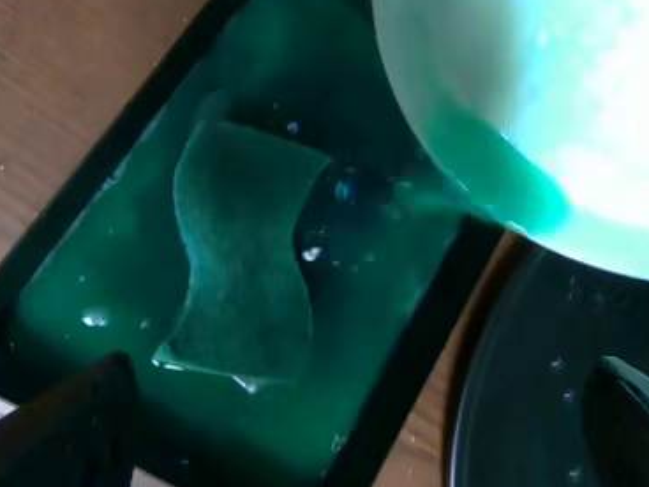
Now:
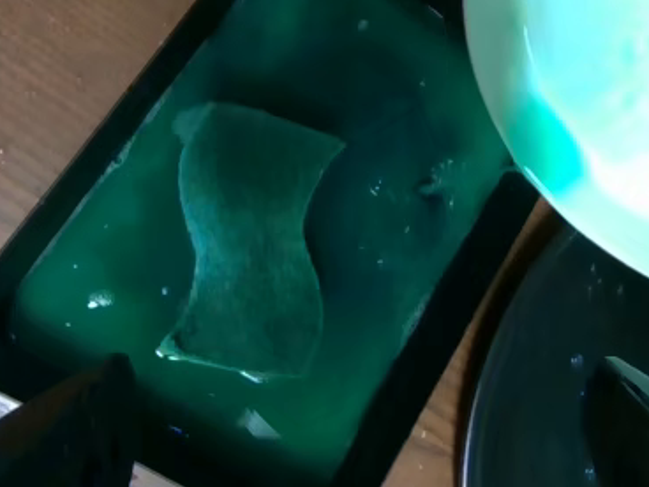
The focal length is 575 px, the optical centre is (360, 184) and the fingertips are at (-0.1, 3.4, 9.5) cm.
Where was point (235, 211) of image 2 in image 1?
[227, 223]
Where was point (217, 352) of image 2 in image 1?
[212, 356]
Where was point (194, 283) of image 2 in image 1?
[189, 292]
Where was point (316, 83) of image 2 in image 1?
[304, 102]
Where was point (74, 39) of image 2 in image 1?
[73, 61]
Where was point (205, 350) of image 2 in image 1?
[200, 355]
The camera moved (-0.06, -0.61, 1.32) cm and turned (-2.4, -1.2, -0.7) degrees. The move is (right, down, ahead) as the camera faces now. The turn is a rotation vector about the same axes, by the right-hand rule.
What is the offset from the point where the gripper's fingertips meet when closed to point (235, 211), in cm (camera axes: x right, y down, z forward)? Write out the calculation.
Same point in image 1: (227, 223)
Lens distortion: small
With the camera's turn undone = (227, 223) rotated by (2.4, 1.2, 0.7) degrees = (240, 197)
Parallax in y = 197 - 211 = -14 px
Pixels from centre = 197 - 184 = 13 px
Depth = (focal length * move down - pixels from centre * move ahead) / parallax = (575 * (-0.61) - 13 * 1.32) / (-14) = (-350.75 - 17.16) / (-14) = -367.91 / (-14) = 26.3 cm
Right of the camera = (x - centre x) * depth / focal length = (235 - 360) * 26.3 / 575 = -5.7 cm
Down from the camera = (y - centre y) * depth / focal length = (211 - 184) * 26.3 / 575 = 1.2 cm
Offset = (right, down, depth) - fingertips = (-5.7, 1.2, 26.3) - (-0.1, 3.4, 9.5) = (-5.6, -2.2, 16.8) cm
Between the fingers? no
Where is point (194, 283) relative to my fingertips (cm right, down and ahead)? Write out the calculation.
Same point in image 1: (189, 292)
Lens distortion: small
With the camera's turn undone = (189, 292) rotated by (2.4, 1.2, 0.7) degrees = (202, 265)
Parallax in y = 265 - 283 = -18 px
Pixels from centre = 265 - 184 = 81 px
Depth = (focal length * move down - pixels from centre * move ahead) / parallax = (575 * (-0.61) - 81 * 1.32) / (-18) = (-350.75 - 106.92) / (-18) = -457.67 / (-18) = 25.4 cm
Right of the camera = (x - centre x) * depth / focal length = (194 - 360) * 25.4 / 575 = -7.3 cm
Down from the camera = (y - centre y) * depth / focal length = (283 - 184) * 25.4 / 575 = 4.4 cm
Offset = (right, down, depth) - fingertips = (-7.3, 4.4, 25.4) - (-0.1, 3.4, 9.5) = (-7.2, 1.0, 15.9) cm
Between the fingers? no
